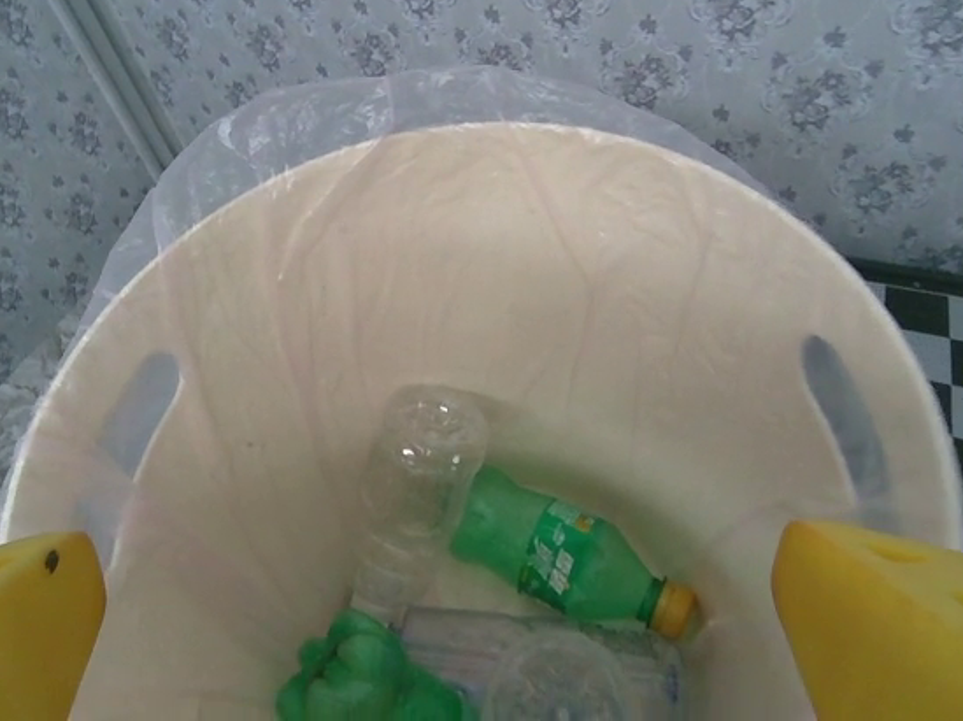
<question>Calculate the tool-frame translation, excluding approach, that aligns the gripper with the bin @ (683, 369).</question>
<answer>To center the bin @ (683, 369) on the tool axis, the gripper moves 11.4cm to the right and 8.8cm down.</answer>
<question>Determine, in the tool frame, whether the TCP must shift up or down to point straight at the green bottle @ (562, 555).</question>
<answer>For pointing at the green bottle @ (562, 555), the required vertical shift in gripper coordinates is down.</answer>
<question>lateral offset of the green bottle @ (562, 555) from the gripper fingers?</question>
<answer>7.6cm to the right to line up with the green bottle @ (562, 555).</answer>
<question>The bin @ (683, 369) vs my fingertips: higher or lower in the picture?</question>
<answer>The bin @ (683, 369) is higher in the picture.</answer>
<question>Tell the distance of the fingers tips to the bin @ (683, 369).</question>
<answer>roughly 24.4cm</answer>
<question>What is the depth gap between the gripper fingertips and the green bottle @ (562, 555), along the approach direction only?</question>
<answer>22.7cm forward.</answer>
